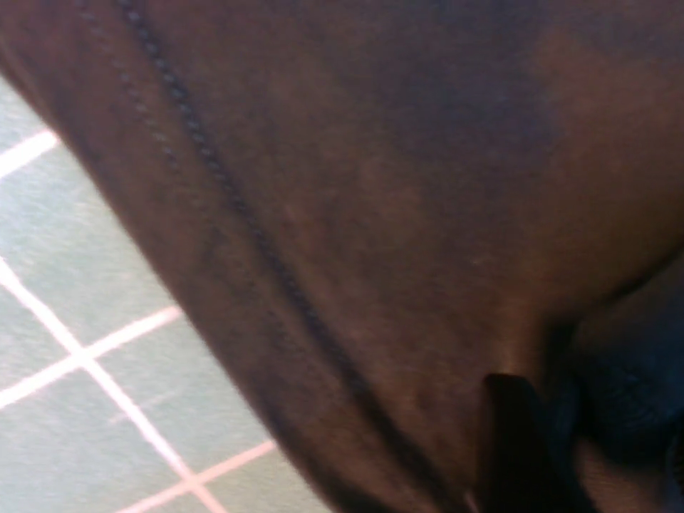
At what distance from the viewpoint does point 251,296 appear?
131 mm

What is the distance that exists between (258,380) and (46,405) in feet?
0.150

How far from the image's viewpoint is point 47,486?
0.493 feet

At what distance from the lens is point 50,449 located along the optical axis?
0.479ft

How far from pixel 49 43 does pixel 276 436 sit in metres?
0.092

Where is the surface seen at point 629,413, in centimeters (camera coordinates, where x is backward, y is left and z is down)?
(-11.5, -5.2, 2.8)

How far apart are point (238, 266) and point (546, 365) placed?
0.215ft

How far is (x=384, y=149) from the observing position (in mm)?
119

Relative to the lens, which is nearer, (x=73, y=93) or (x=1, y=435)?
(x=73, y=93)

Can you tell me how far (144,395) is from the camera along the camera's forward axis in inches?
5.54

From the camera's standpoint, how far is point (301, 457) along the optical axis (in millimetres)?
150

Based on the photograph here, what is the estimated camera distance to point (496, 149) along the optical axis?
0.386 feet

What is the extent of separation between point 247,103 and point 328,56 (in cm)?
1.7

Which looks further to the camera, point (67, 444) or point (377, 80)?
point (67, 444)

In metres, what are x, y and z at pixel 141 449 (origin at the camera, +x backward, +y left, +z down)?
(-0.147, 0.045, 0.044)

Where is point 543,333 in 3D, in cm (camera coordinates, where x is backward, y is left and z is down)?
(-12.9, -4.1, 1.6)

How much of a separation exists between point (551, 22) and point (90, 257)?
0.312 ft

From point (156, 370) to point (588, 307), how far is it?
0.090 metres

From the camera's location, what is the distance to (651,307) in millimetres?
118

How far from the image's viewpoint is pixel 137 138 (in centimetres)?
11.7

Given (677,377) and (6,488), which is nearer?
(677,377)
